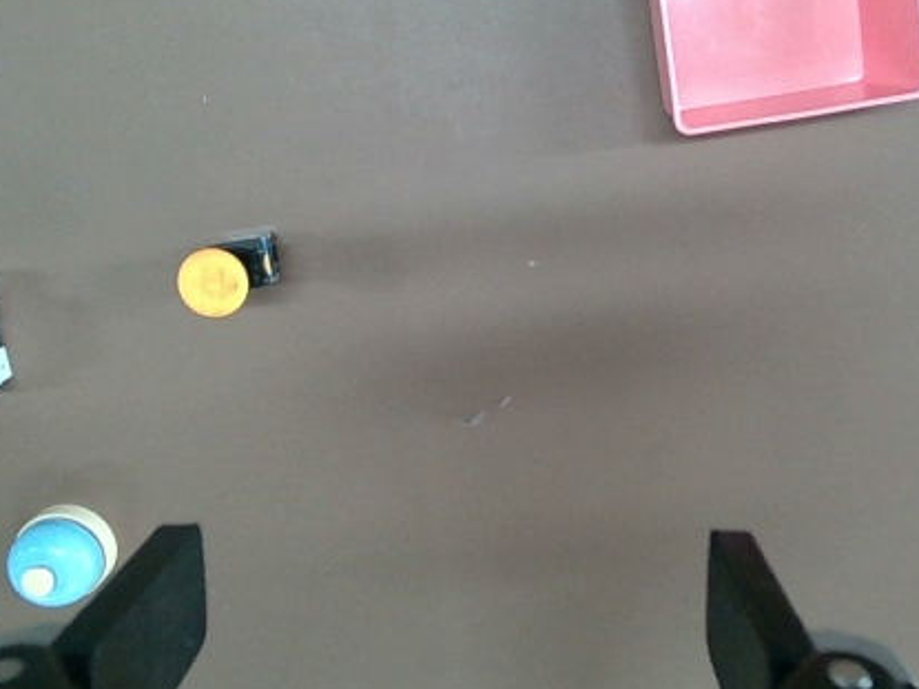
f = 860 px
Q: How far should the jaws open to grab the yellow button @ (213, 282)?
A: About 0.039 m.
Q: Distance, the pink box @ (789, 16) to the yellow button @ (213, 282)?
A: My estimate is 0.381 m.
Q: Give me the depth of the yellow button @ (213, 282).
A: Approximately 0.479 m.
